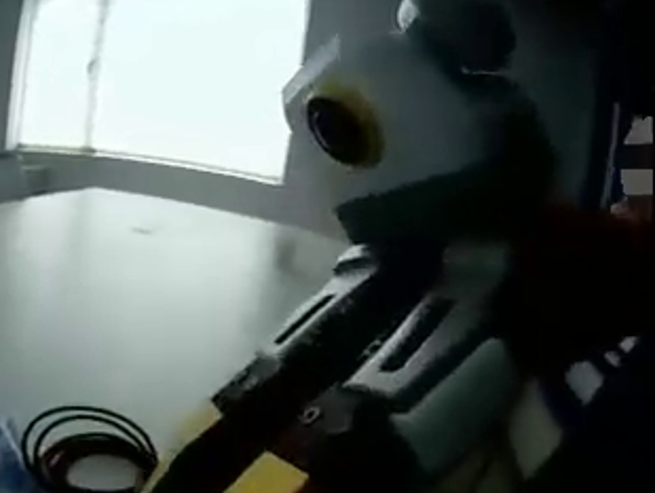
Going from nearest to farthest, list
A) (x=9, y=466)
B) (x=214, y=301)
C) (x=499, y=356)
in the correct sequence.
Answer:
1. (x=499, y=356)
2. (x=9, y=466)
3. (x=214, y=301)

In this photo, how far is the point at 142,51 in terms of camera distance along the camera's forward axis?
226.5cm

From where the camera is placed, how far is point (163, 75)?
7.514 feet

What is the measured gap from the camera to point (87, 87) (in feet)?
7.65

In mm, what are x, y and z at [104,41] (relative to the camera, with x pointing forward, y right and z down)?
(2259, -1173, -1303)

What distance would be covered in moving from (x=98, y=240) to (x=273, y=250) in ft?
1.47

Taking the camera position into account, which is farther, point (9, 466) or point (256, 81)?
point (256, 81)

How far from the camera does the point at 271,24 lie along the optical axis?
86.32 inches

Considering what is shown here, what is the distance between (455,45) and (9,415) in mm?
436

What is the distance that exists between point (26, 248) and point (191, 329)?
455 mm

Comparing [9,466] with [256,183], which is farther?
[256,183]

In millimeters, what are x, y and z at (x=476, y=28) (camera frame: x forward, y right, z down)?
(106, 43, -59)

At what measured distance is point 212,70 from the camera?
2270 millimetres

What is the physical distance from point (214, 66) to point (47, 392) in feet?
7.29

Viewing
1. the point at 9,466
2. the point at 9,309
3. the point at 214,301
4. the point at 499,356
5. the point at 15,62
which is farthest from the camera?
the point at 15,62

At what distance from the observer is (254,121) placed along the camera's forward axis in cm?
231.4

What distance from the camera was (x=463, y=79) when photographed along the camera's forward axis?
10.6cm

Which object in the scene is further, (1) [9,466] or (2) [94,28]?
(2) [94,28]

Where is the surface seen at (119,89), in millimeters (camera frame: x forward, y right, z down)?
(2324, -1111, -973)

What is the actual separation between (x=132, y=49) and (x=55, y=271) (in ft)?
6.83

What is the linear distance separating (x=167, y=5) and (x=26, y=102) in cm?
113.7

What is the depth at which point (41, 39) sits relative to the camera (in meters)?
2.27

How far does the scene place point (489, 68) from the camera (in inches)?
4.29
